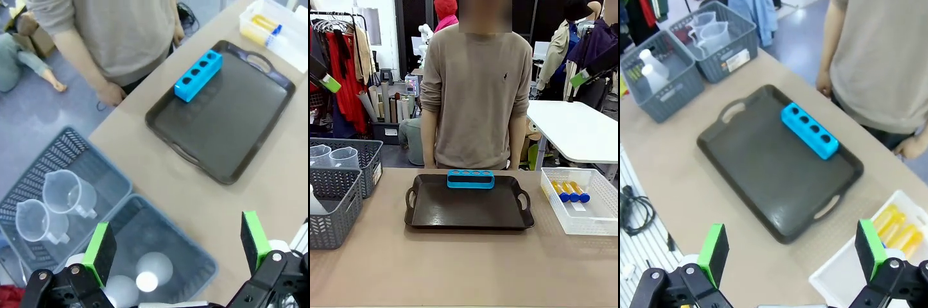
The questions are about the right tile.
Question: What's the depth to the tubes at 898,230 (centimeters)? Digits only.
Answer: 51.0

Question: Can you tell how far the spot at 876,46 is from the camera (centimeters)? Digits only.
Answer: 50.7

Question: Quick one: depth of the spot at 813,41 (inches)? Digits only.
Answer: 82.8

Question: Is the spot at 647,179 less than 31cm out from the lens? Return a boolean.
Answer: False

